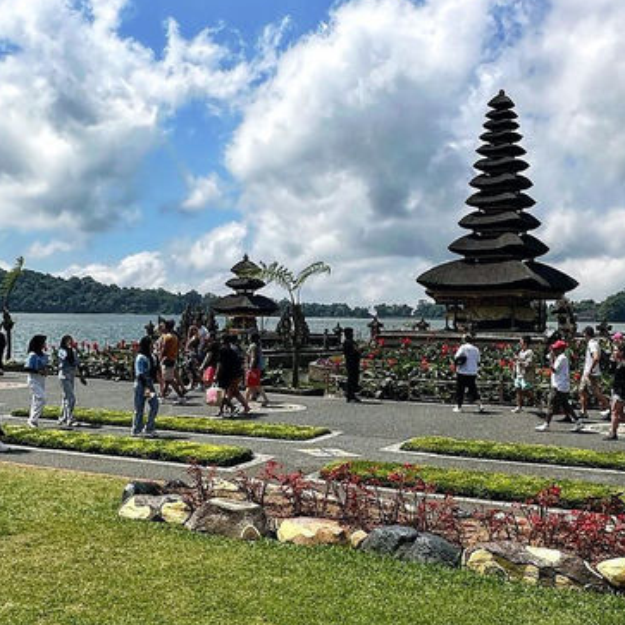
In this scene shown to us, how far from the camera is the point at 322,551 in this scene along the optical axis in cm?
690

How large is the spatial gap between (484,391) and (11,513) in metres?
16.0

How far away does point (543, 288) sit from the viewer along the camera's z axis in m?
35.6

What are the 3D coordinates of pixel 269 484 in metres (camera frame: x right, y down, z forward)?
(-0.59, 2.39, 9.64)

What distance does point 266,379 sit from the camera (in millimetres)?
24771

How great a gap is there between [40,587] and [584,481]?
296 inches

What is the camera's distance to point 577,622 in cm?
522

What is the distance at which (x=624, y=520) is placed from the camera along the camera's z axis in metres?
7.12

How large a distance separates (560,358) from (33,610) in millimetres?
12772

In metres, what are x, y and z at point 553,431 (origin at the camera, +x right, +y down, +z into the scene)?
(5.33, 2.65, 15.52)

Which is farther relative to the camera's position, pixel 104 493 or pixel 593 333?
pixel 593 333

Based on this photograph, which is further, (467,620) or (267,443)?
(267,443)

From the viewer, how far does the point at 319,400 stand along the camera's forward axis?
21.7m

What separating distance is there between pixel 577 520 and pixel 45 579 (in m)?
5.12

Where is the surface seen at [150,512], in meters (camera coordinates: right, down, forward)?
(-1.85, 2.30, 8.01)

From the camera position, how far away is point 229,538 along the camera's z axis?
738 cm

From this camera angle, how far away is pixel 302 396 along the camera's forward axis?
22671 mm

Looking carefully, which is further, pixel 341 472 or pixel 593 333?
pixel 593 333

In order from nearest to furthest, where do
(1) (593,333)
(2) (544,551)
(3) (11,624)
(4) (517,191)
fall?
(3) (11,624), (2) (544,551), (1) (593,333), (4) (517,191)

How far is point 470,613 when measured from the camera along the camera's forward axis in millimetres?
5349

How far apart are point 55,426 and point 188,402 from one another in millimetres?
5361

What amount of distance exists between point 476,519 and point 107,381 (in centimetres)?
2204

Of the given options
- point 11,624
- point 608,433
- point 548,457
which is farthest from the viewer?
point 608,433
